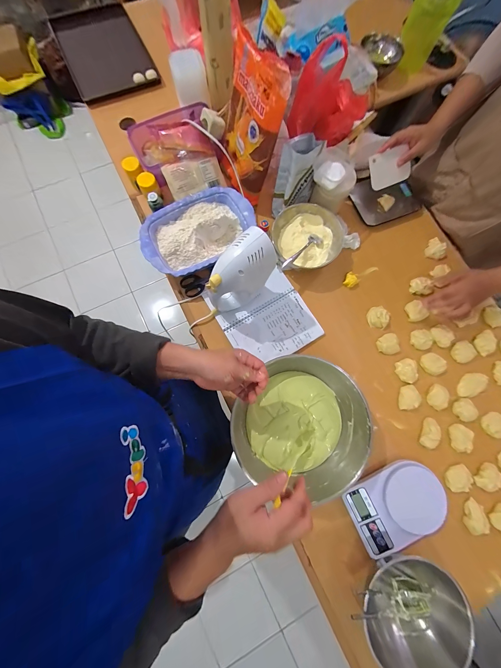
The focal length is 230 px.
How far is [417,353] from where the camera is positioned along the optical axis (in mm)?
577

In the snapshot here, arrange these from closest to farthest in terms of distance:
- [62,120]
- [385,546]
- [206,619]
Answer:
[385,546] < [206,619] < [62,120]

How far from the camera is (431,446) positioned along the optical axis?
524 millimetres

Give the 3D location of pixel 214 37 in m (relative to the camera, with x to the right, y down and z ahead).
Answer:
(-0.079, -0.652, 0.513)

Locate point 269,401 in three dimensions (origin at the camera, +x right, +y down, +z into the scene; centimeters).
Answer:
(3.9, 14.3, 49.7)

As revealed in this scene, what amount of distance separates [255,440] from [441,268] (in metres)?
0.643

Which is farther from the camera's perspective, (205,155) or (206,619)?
(206,619)

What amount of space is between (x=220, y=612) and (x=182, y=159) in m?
1.958

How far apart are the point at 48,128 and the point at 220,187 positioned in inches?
72.99

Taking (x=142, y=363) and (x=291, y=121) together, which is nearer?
(x=142, y=363)

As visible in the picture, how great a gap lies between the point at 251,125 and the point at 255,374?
0.503m

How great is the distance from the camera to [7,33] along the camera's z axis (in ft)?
3.941

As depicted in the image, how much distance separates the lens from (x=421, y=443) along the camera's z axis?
53.2cm

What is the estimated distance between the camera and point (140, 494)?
21.0 cm

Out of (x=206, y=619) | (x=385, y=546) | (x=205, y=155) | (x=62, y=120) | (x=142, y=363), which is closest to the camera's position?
(x=142, y=363)

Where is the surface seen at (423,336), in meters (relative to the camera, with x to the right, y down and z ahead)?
(0.416, 0.007, 0.562)

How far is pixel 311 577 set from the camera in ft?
1.567

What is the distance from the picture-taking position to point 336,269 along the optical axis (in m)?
0.609

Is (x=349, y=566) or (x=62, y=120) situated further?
(x=62, y=120)

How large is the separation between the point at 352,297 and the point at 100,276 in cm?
149.3

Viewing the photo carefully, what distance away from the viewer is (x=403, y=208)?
648 mm

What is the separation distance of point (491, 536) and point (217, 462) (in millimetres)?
653

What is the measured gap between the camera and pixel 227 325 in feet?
1.863
